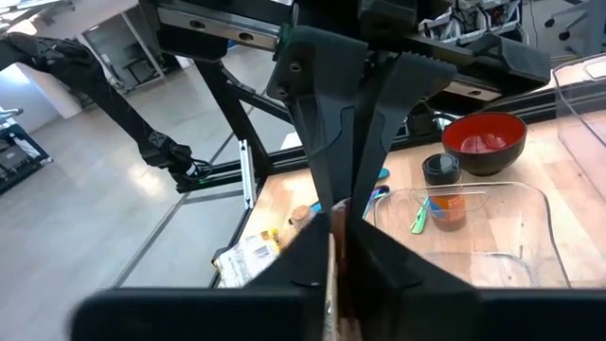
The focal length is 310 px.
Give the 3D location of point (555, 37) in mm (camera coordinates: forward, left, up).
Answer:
(2329, -1934, 1040)

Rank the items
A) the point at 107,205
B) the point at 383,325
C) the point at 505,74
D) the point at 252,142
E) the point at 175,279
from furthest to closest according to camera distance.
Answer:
the point at 107,205 > the point at 175,279 > the point at 252,142 > the point at 505,74 > the point at 383,325

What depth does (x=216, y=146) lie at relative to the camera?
306.1 cm

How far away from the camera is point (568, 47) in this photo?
7.070 feet

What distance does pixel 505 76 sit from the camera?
0.485 feet

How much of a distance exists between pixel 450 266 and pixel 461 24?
1980 mm

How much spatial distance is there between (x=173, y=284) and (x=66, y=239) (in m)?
1.83

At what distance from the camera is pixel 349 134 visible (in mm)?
124

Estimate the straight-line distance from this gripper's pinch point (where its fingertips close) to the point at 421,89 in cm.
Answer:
6.7

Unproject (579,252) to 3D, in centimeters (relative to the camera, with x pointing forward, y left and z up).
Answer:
(33.9, -30.9, -9.0)

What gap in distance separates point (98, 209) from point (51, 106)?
318.2 centimetres

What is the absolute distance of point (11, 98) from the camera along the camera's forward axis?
4.69 m

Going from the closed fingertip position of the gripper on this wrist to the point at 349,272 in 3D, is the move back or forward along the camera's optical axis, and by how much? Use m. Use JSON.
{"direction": "back", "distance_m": 0.018}

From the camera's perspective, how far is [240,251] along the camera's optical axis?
1.600 ft

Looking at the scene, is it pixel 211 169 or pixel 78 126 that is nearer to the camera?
pixel 211 169

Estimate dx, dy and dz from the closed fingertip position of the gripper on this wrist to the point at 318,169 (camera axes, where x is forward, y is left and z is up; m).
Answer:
(0.020, 0.005, 0.020)

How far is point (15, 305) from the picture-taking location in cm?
230.1

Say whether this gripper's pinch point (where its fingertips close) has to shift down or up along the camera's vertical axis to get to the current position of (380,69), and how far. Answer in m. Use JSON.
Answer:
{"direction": "up", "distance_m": 0.063}

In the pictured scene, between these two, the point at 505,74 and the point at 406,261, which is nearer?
the point at 406,261

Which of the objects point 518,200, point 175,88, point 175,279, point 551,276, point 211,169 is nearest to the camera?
point 551,276

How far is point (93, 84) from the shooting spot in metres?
0.62

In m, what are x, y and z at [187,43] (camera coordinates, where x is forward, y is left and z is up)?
(0.143, 0.055, 0.061)

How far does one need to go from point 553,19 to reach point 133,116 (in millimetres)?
3358

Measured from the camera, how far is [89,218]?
10.158 feet

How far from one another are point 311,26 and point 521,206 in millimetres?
398

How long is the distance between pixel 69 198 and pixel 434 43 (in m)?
4.71
